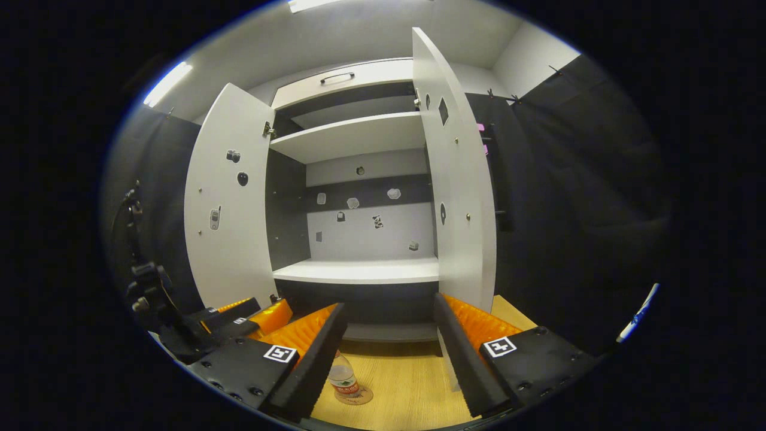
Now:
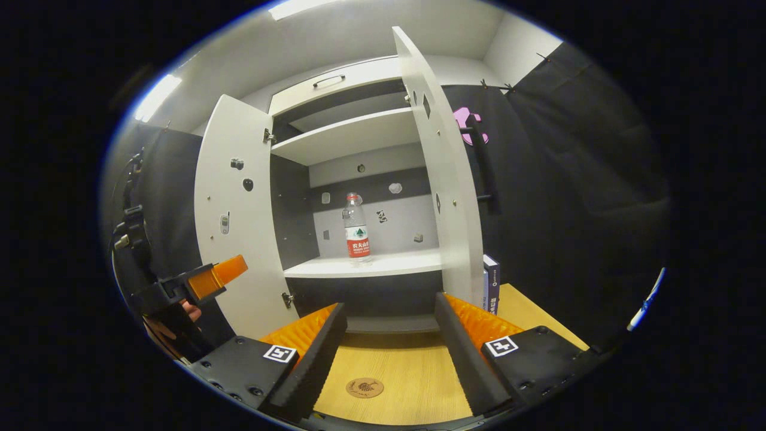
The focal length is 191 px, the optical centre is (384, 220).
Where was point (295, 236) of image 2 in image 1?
[287, 236]
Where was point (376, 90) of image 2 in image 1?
[384, 91]
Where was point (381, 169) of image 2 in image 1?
[381, 173]
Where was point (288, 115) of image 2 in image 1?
[291, 109]
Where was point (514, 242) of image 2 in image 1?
[509, 254]
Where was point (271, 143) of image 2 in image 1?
[271, 138]
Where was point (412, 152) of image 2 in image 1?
[414, 158]
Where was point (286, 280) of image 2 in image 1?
[275, 281]
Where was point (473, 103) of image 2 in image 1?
[478, 113]
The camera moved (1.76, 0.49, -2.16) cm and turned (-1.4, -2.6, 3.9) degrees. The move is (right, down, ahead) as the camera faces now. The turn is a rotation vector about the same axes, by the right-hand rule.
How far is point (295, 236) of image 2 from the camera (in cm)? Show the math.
Match in image 1: (287, 236)
Lens distortion: too large to triangulate
Estimated depth ≈ 67.8 cm
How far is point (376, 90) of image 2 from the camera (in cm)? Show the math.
Match in image 1: (384, 91)
Lens distortion: too large to triangulate
Estimated depth ≈ 49.2 cm
